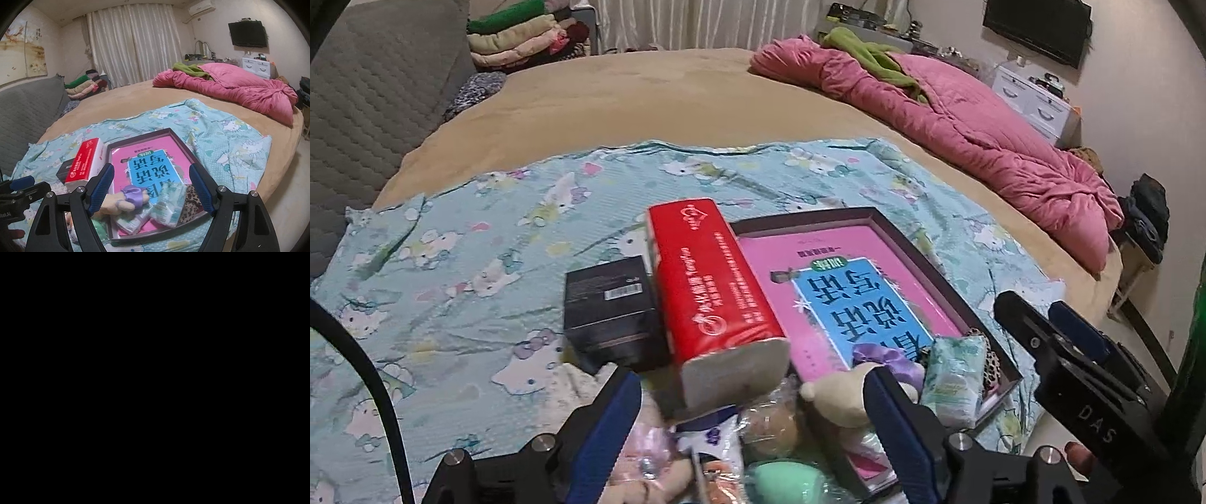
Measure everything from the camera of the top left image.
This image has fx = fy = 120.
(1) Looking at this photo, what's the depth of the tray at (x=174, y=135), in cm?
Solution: About 38.5 cm
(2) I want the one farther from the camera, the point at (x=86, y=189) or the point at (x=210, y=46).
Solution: The point at (x=210, y=46)
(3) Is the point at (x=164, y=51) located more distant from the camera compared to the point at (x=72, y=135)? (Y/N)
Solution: Y
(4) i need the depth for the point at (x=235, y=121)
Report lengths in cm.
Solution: About 39.9 cm
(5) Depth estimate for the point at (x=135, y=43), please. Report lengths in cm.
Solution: About 222.7 cm
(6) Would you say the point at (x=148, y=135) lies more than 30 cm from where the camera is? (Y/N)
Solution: Y
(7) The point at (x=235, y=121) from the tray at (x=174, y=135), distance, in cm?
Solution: About 26.5 cm
